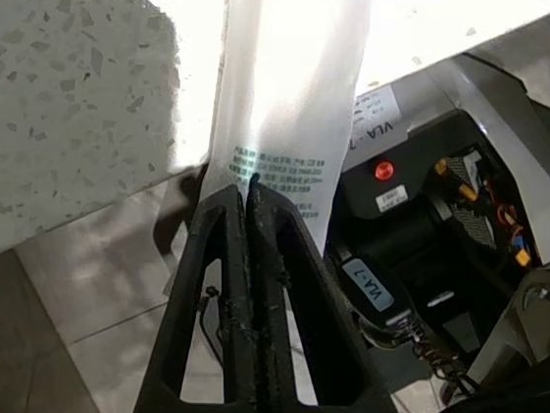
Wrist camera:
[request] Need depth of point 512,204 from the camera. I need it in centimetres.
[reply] 97.6 centimetres.
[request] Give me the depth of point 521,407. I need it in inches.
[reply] 9.7 inches.
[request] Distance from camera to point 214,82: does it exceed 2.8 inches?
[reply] Yes.
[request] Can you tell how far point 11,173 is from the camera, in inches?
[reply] 5.7 inches.
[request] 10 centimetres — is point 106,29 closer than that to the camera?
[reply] No.
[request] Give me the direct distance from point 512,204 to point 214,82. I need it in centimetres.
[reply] 89.6 centimetres.
